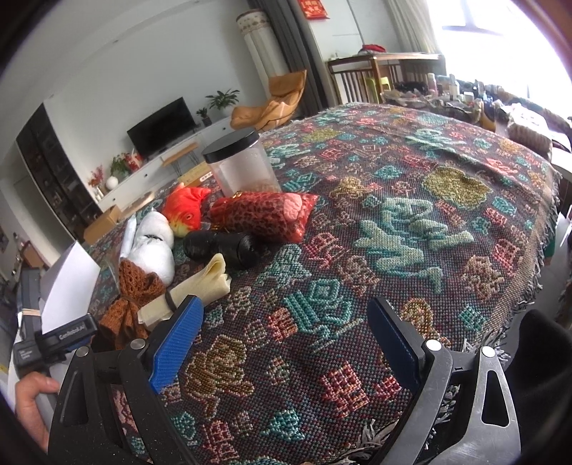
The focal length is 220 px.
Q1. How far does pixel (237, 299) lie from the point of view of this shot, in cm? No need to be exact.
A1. I'd say 23 cm.

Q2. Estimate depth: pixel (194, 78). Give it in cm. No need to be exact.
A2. 216 cm.

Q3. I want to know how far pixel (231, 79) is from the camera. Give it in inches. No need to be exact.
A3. I'd estimate 92 in.

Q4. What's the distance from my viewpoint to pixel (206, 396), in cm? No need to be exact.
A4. Close to 15 cm.

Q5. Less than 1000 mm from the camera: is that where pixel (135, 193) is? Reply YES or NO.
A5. NO

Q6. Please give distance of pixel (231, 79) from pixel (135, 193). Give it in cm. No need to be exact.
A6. Looks like 199 cm.

